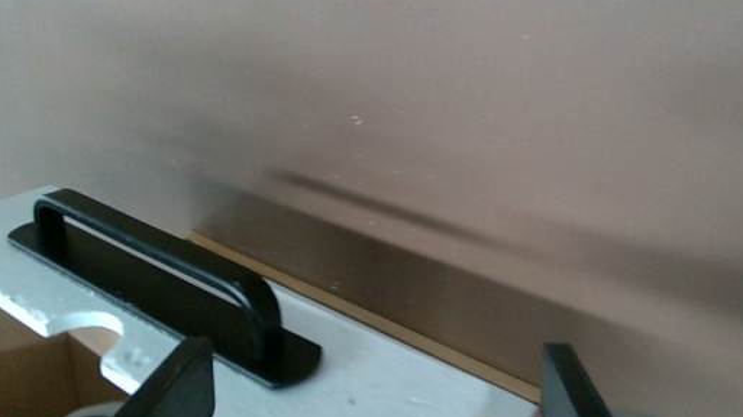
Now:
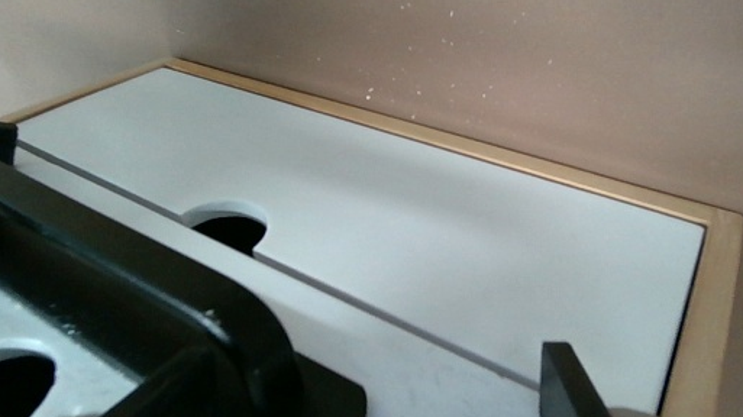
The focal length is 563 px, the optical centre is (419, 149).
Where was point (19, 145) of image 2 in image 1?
hidden
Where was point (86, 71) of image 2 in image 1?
hidden
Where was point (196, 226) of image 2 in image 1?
hidden
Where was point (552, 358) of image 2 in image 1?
on the gripper
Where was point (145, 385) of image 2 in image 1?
on the gripper
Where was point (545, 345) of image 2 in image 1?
on the gripper
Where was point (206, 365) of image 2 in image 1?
on the gripper
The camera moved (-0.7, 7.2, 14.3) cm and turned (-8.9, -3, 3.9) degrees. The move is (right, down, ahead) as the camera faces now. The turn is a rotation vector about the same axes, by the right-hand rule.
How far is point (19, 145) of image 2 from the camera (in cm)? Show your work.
Match in image 1: hidden, so can't triangulate
Depth ~ 28.4 cm
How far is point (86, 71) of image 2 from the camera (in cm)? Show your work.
Match in image 1: hidden, so can't triangulate
Depth ~ 44.4 cm
